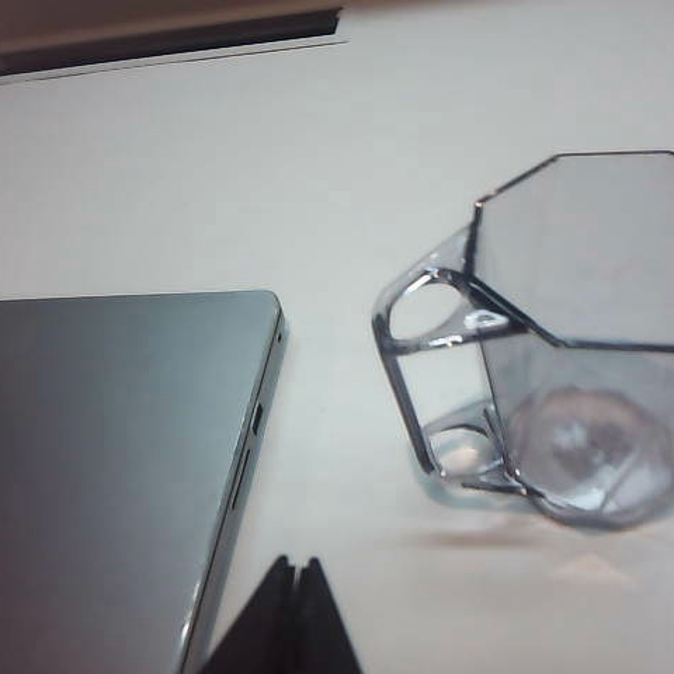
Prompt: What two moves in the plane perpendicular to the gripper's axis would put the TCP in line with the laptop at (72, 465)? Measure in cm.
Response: It's 10.7 centimetres left and 9.4 centimetres down in the gripper's frame.

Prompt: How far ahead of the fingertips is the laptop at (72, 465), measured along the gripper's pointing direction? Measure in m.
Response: 0.125 metres from the fingertips.

